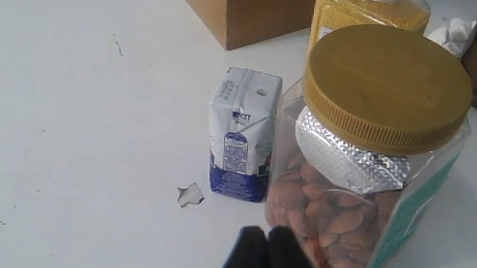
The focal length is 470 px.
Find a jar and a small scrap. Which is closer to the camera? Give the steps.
Jar: pixel (378, 147), depth ≈ 24.4 cm
Small scrap: pixel (189, 196), depth ≈ 38.3 cm
Depths: 24.4 < 38.3
Closer: jar
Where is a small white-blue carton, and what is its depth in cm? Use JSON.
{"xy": [243, 131], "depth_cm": 32.7}
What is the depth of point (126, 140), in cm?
41.9
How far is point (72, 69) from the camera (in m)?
0.48
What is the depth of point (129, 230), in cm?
35.7
